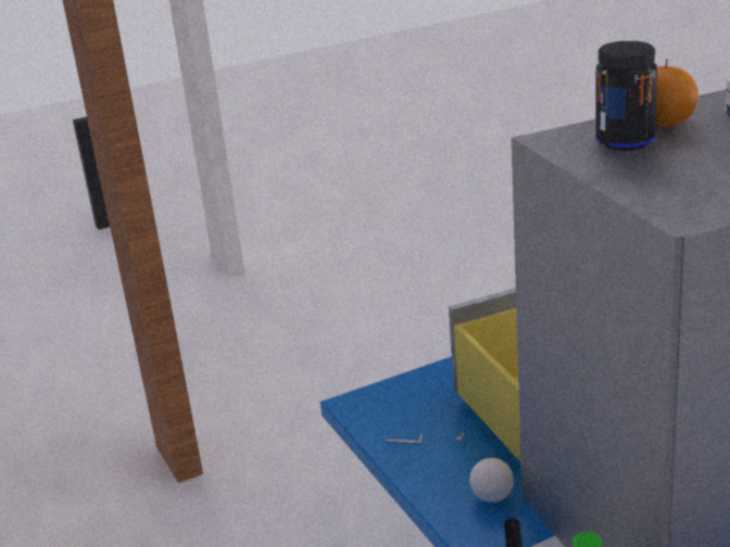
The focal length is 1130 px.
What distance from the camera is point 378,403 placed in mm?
1705

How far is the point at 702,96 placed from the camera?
1.32 m

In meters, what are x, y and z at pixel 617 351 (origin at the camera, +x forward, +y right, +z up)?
(1.138, 0.257, -0.079)

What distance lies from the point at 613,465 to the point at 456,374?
0.48 metres

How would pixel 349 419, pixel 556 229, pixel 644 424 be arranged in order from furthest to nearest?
1. pixel 349 419
2. pixel 556 229
3. pixel 644 424

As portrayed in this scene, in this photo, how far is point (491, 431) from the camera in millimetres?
1614

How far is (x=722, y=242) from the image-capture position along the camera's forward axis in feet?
3.31

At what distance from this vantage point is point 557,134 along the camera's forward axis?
1246 millimetres

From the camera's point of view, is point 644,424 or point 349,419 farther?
point 349,419

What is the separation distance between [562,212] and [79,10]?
1278 mm

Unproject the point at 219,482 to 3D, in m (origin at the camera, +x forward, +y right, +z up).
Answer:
(2.604, -0.333, -0.481)

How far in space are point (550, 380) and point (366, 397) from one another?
472mm

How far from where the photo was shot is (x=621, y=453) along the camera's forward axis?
3.879ft

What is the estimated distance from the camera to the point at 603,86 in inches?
45.73

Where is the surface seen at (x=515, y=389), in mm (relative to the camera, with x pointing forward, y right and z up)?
(1473, 198, -152)

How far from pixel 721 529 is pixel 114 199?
5.020 feet

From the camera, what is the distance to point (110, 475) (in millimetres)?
2666

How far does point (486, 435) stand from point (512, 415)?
0.367ft

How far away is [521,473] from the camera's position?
57.28 inches

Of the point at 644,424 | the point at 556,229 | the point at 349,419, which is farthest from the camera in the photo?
the point at 349,419

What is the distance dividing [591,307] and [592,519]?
27.8cm
